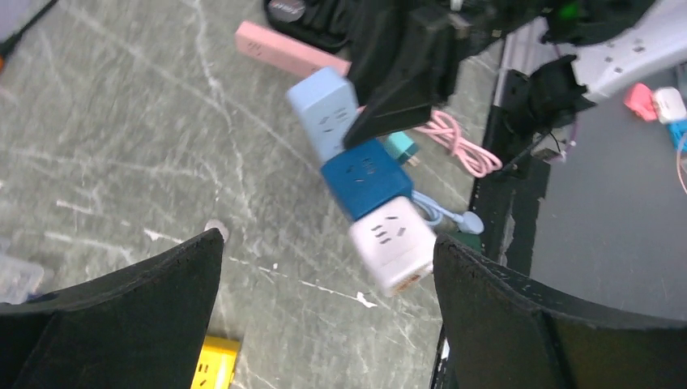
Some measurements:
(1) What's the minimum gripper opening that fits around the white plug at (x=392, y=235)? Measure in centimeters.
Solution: 5.6
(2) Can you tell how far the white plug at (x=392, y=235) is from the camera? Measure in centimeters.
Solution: 26.8
